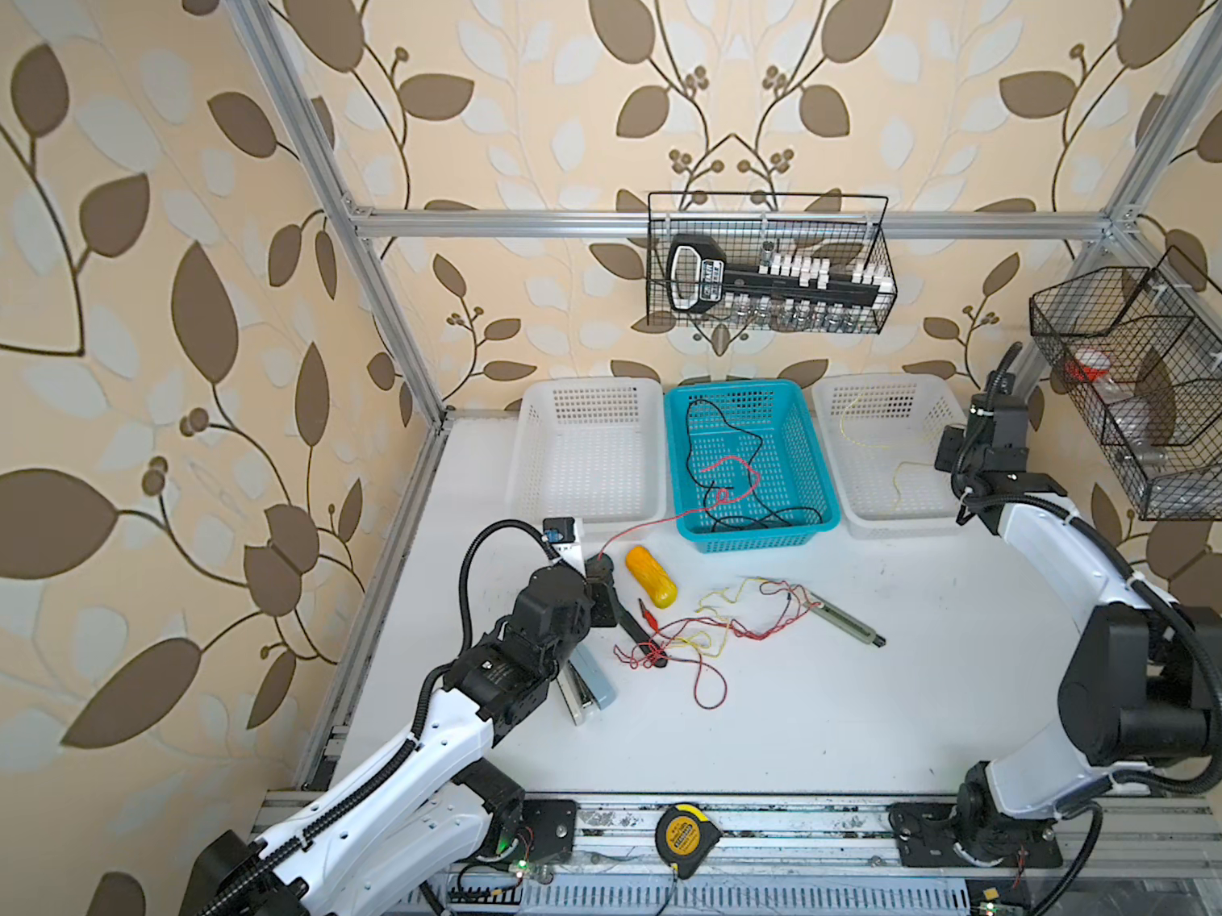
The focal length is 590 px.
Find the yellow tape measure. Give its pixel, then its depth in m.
(682, 833), 0.723 m
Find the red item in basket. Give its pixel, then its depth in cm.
(1074, 369), 83.1 cm
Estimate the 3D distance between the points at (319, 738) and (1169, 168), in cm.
148.2
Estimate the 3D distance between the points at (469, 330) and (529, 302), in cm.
14.1
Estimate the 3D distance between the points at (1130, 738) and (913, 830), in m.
0.378
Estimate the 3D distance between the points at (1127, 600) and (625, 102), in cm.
82.4
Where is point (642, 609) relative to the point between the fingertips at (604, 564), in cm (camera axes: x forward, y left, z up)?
13.5, -4.3, -9.3
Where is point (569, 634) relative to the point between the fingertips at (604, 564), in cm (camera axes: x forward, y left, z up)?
-18.9, 1.3, -4.4
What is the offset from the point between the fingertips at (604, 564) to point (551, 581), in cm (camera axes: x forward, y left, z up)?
-20.5, 2.8, 1.4
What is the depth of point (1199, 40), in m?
0.754
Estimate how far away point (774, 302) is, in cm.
88.9
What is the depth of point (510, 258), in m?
0.997
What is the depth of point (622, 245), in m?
0.975
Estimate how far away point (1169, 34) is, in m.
0.755
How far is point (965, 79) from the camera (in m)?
0.793
